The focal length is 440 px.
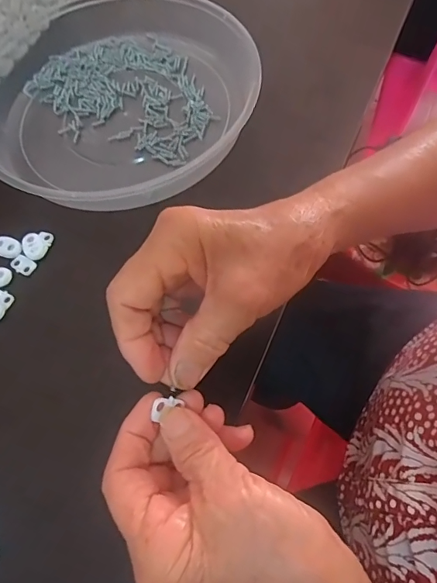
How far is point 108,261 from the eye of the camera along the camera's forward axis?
13.64 inches

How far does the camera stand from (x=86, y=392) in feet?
1.037

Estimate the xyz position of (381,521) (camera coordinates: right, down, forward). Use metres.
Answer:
(0.116, 0.163, 0.296)

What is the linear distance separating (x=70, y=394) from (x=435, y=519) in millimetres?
255

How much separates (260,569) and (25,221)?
0.297m

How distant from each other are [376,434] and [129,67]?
1.293ft

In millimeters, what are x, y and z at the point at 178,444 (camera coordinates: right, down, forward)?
(-19, 73, 208)

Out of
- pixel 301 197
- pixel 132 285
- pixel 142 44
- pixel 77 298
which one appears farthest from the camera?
pixel 142 44

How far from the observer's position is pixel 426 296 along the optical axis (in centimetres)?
45.7

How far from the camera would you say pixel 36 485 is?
281 mm

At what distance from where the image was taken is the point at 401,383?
33.3cm

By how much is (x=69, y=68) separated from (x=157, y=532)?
41.6 centimetres

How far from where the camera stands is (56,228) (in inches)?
13.86

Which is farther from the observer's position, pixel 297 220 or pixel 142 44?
pixel 142 44

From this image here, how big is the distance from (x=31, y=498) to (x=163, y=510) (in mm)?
138

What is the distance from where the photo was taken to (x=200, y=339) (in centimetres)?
21.1

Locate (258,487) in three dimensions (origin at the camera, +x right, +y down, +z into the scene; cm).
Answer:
(1.7, 8.4, 18.3)

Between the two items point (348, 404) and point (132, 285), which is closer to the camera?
point (132, 285)

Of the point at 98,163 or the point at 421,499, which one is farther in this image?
the point at 98,163

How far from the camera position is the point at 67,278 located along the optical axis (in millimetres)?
342

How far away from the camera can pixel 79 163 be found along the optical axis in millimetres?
384

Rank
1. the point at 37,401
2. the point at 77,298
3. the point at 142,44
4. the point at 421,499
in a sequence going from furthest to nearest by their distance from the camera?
the point at 142,44
the point at 77,298
the point at 37,401
the point at 421,499

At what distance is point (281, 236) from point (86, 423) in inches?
7.74
